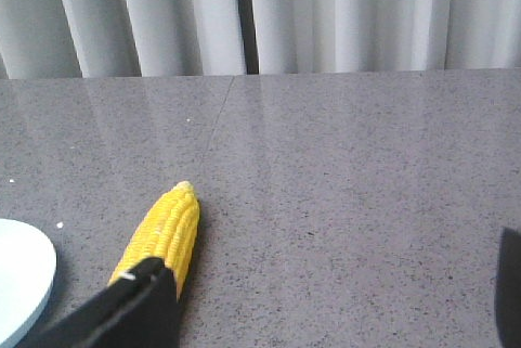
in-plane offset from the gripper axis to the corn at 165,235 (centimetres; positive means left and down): (13.0, 13.7)
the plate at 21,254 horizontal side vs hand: left
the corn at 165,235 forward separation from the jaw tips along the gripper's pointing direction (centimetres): 25.9
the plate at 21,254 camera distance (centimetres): 44.6
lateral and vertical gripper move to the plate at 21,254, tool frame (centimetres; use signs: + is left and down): (26.1, 17.0)
